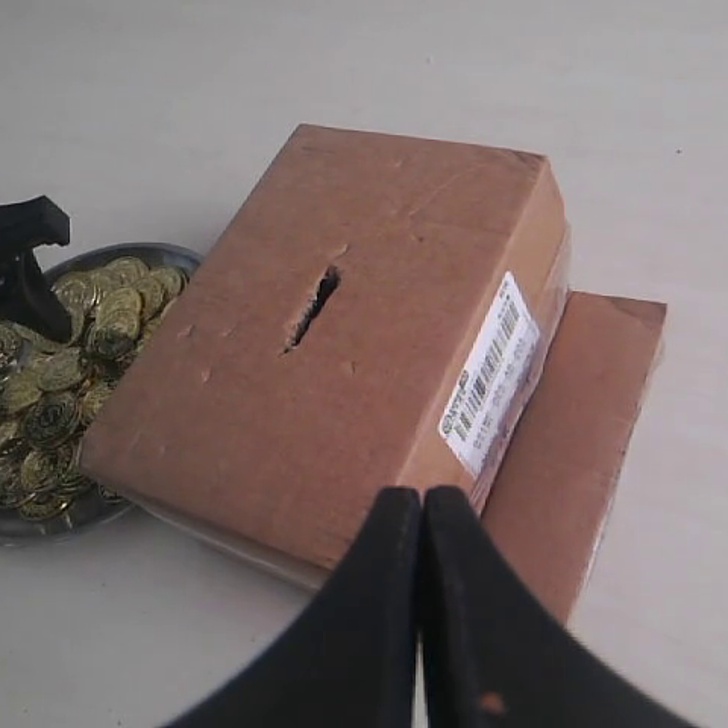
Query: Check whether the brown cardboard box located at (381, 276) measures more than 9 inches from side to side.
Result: no
